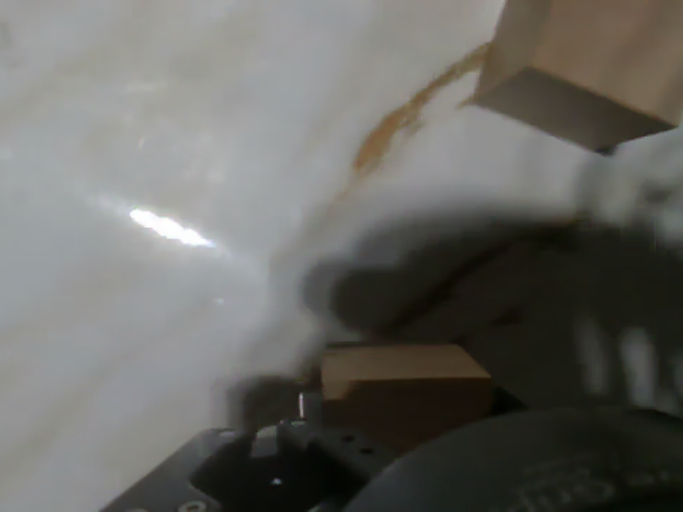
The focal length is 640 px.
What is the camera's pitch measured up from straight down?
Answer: 8°
